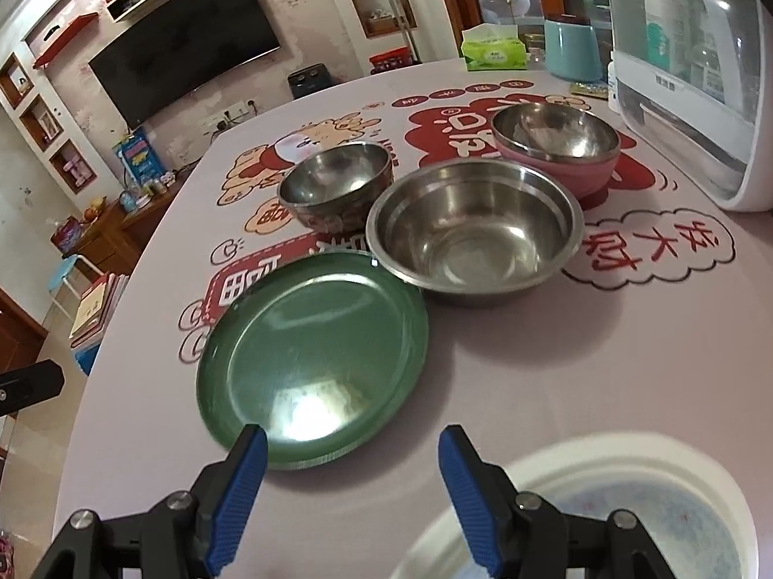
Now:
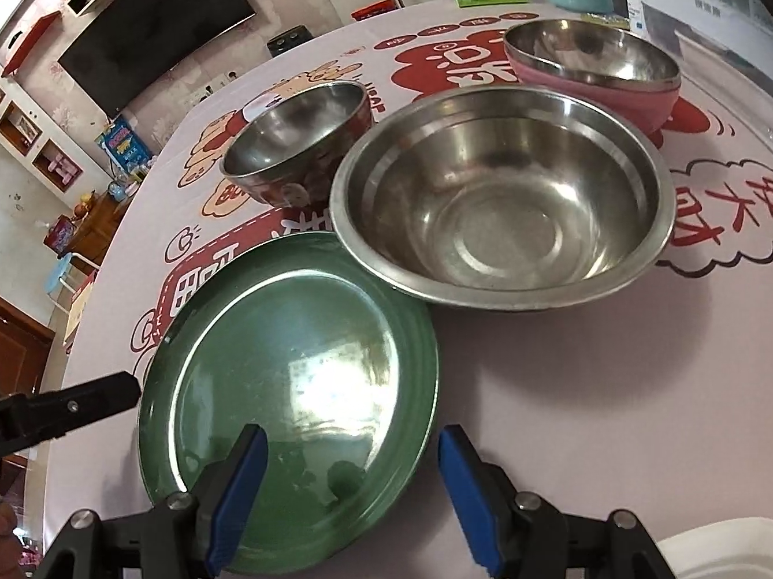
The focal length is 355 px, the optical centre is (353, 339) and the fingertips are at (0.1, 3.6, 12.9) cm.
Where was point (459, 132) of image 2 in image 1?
[450, 190]
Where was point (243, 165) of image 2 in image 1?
[294, 197]
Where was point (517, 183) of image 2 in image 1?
[486, 227]
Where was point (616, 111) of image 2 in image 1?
[561, 178]
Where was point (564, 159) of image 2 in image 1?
[519, 211]
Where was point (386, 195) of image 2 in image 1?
[401, 229]
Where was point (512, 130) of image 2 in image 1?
[486, 191]
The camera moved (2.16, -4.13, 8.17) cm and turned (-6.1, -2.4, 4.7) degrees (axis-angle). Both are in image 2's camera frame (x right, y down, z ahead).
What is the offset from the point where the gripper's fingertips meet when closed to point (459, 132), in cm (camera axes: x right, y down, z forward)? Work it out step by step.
Match in image 1: (450, 190)
Lens distortion: too large to triangulate
Depth ~ 16.6 cm
Right of the camera ~ 5.9 cm
Down from the camera ~ -11.5 cm
Offset = (right, down, depth) - fingertips = (5.9, -11.5, 16.6) - (0.1, 3.6, 12.9) = (5.8, -15.1, 3.7) cm
Between the fingers? no
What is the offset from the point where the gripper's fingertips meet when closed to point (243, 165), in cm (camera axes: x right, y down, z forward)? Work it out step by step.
Match in image 1: (294, 197)
Lens distortion: too large to triangulate
Depth ~ 21.7 cm
Right of the camera ~ -7.6 cm
Down from the camera ~ -12.1 cm
Offset = (right, down, depth) - fingertips = (-7.6, -12.1, 21.7) - (0.1, 3.6, 12.9) = (-7.7, -15.7, 8.8) cm
Between the fingers? no
